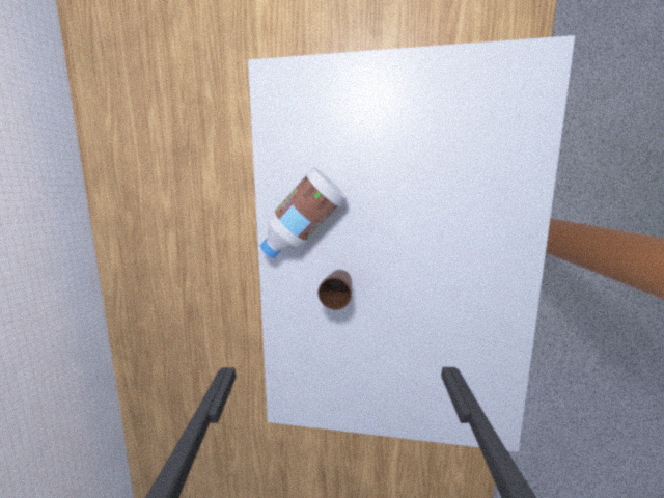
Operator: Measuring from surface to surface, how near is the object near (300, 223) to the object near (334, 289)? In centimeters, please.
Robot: 5.9 centimeters.
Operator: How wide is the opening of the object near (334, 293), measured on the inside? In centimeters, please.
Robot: 4.5 centimeters.
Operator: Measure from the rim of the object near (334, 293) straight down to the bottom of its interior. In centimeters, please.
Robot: 5.8 centimeters.
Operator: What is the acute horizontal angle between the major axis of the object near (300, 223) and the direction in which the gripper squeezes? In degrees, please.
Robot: 46 degrees.
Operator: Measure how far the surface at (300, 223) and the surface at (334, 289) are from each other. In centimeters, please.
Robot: 13.5 centimeters.
